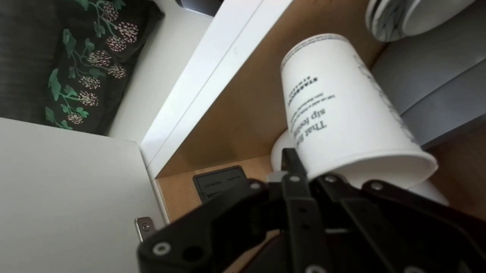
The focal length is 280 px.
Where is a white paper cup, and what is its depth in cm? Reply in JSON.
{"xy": [351, 135], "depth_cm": 13.2}
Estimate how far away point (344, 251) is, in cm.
8.6
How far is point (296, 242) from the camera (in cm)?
7.9
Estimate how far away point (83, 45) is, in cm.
103.2
